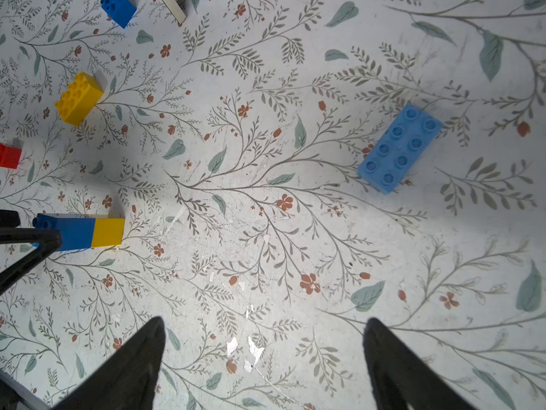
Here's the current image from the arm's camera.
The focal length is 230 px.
Query: how far till the fingertips are even with the yellow brick at (78, 98)
Use inches.
Result: 10.8 inches
Query: How far away from the fingertips is the light blue long brick at (399, 149)? Use inches.
Result: 6.6 inches
Query: Left or right: where is the yellow brick at (78, 98) relative to the jaws?
Result: left
